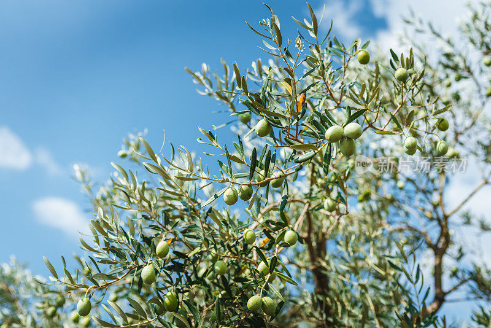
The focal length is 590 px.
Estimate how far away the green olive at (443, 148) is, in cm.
75.3
